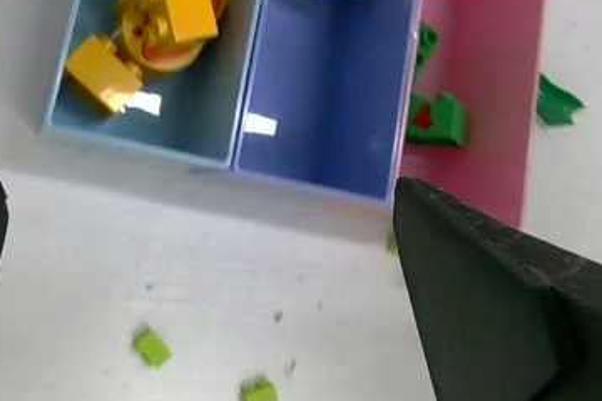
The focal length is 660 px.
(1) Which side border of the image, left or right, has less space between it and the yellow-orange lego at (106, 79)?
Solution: Left.
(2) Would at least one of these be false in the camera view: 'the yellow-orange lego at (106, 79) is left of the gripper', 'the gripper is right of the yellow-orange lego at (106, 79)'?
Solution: No.
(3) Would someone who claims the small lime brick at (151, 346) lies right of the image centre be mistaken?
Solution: Yes.
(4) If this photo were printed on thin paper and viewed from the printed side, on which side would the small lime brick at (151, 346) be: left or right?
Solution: Left.
